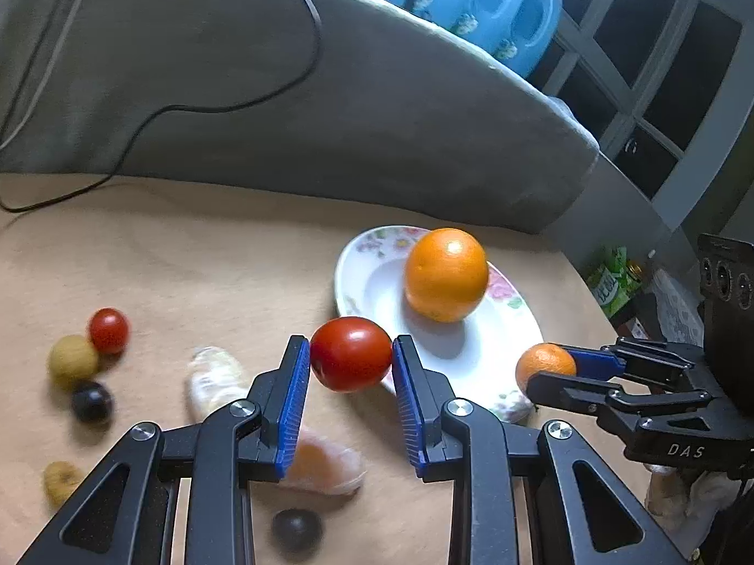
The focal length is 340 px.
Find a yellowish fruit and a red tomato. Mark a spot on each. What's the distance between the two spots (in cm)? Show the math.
Yellowish fruit: pixel (73, 361), depth ≈ 11.3 cm
Red tomato: pixel (351, 353), depth ≈ 11.8 cm
Gap in the image plane ≈ 13.3 cm
Depth gap = 11.8 - 11.3 = 0.5 cm
Straight-line distance = sqrt(gap in the image plane^2 + depth gap^2) = sqrt(13.3^2 + 0.5^2) = 13.3 cm
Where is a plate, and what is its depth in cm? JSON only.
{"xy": [358, 273], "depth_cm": 23.4}
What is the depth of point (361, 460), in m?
0.154
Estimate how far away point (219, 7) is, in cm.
16.7
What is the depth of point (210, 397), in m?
0.135
